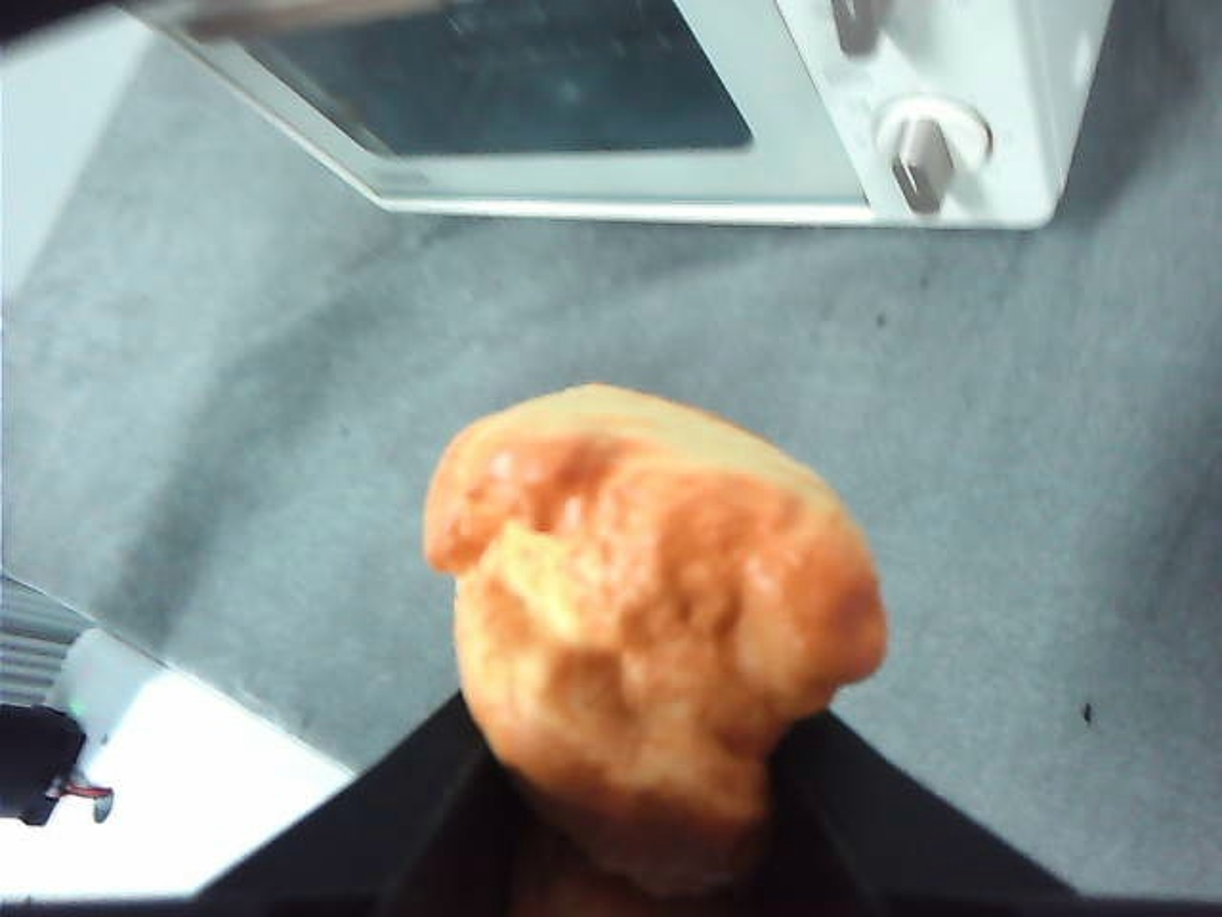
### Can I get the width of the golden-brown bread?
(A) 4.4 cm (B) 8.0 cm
A

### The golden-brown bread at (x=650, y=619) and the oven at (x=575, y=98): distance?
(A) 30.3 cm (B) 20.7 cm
A

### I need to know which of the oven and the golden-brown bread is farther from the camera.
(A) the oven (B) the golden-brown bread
A

